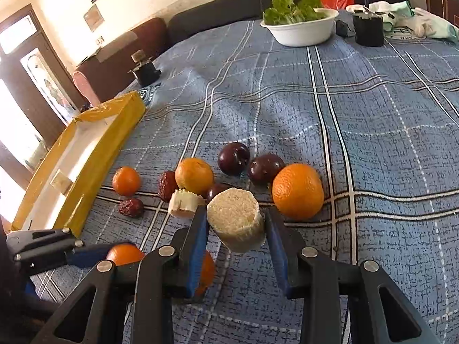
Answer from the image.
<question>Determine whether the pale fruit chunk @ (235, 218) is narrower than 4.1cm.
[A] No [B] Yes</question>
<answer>B</answer>
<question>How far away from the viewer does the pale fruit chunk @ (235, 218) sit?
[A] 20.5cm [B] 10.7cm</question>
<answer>B</answer>
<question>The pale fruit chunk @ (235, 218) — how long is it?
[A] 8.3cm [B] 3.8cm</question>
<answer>B</answer>
